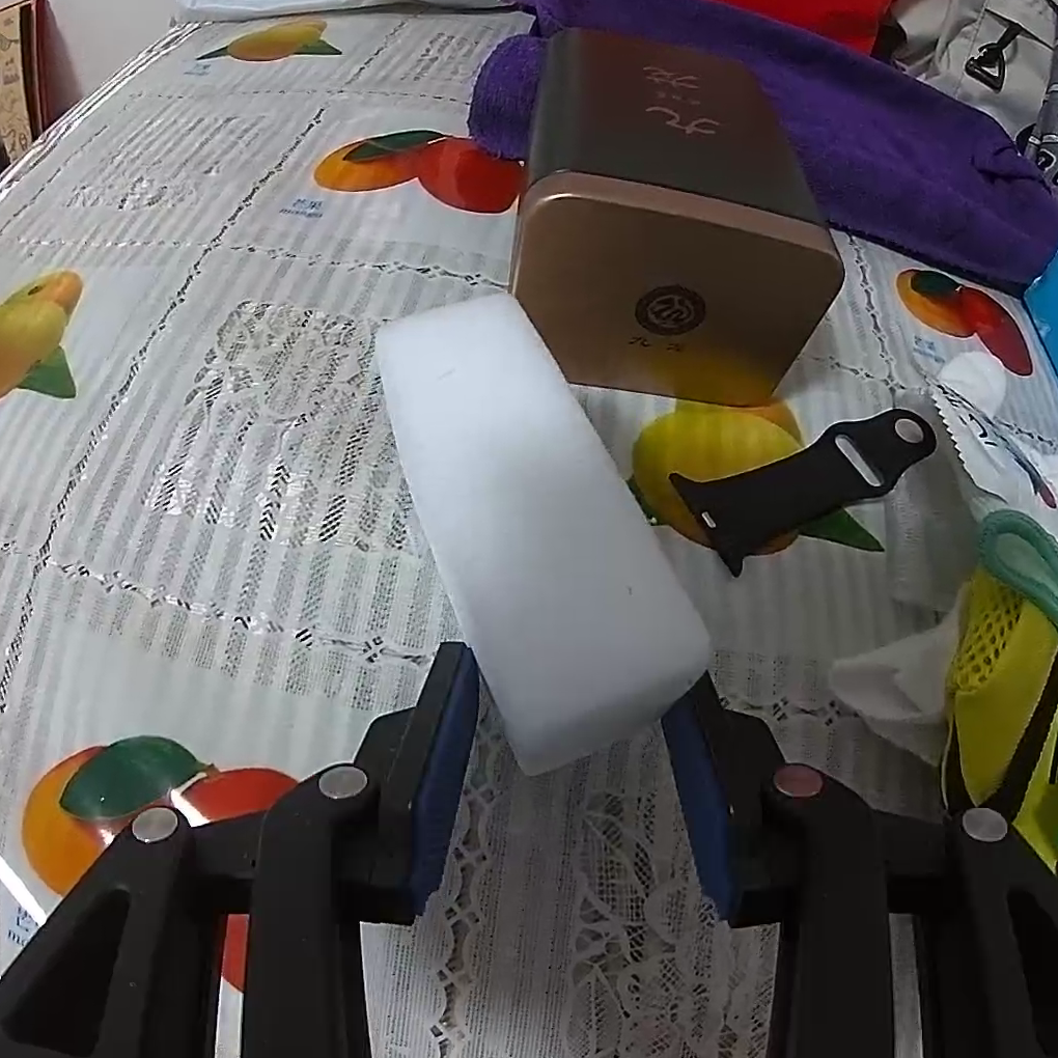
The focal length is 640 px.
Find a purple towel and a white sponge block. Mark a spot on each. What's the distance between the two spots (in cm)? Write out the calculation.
Purple towel: pixel (961, 165), depth ~ 33.0 cm
White sponge block: pixel (586, 638), depth ~ 9.4 cm
Difference across the image ~ 36.3 cm
Depth difference = 33.0 - 9.4 = 23.6 cm
Straight-line distance = sqrt(difference across the image**2 + depth difference**2) = sqrt(36.3**2 + 23.6**2) = 43.3 cm
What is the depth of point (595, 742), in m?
0.10
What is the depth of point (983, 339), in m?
0.24
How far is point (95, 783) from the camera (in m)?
0.10
